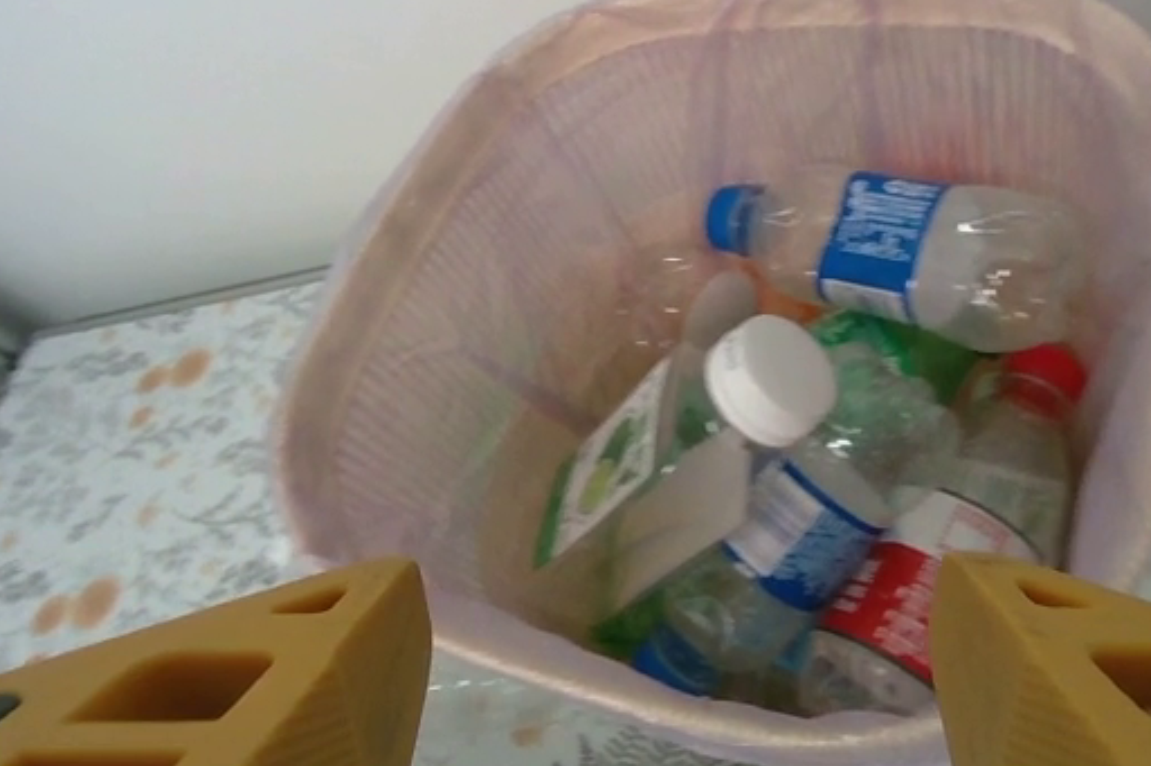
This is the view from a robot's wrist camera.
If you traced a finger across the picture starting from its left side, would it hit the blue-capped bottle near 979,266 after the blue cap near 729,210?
yes
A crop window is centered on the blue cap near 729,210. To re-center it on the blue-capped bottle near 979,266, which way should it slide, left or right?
right
